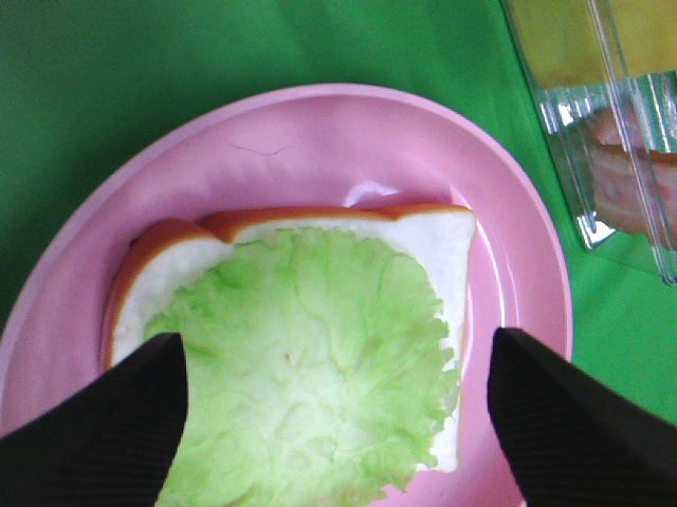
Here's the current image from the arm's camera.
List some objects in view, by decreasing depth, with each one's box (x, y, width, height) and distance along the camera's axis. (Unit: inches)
clear plastic container: [504, 0, 173, 286]; 8.0 in
pink plate: [0, 84, 572, 423]; 7.2 in
green lettuce leaf: [146, 228, 311, 279]; 6.8 in
white bread slice: [103, 204, 372, 268]; 6.1 in

